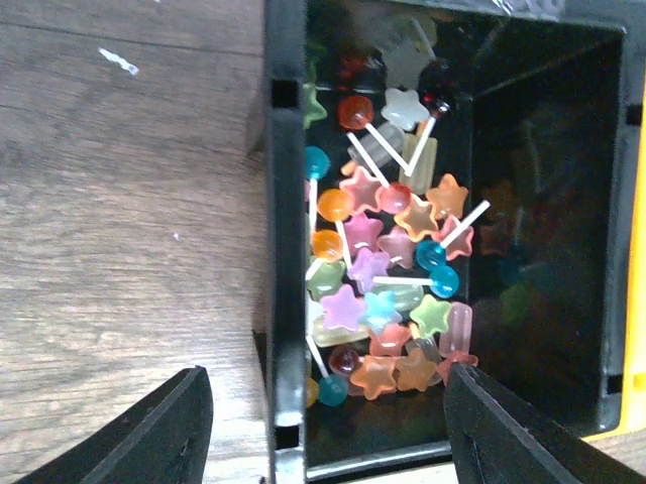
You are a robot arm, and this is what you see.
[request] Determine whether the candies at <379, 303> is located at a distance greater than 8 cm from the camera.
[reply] Yes
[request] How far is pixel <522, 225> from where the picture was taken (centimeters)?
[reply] 16.3 cm
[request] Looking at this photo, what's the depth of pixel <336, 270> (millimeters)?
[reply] 176 mm
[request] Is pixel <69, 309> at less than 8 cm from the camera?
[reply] No
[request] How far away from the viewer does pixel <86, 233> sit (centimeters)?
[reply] 15.9 cm
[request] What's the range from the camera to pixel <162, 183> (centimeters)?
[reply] 16.4 cm
